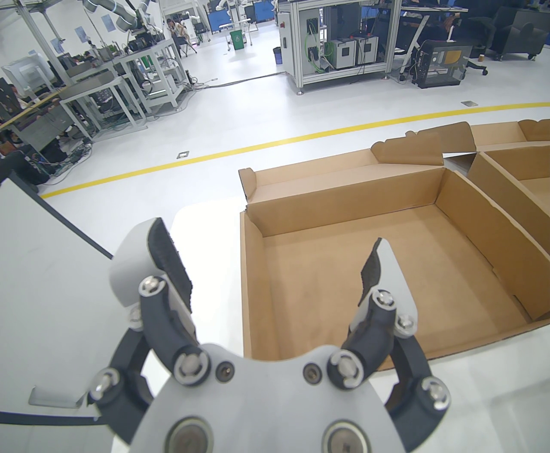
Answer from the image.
camera-to-surface at x=387, y=49 distance ... 232 cm
camera-to-surface at x=317, y=118 distance ... 214 cm
camera-to-surface at x=233, y=25 distance ... 524 cm
camera-to-surface at x=174, y=83 distance ... 310 cm
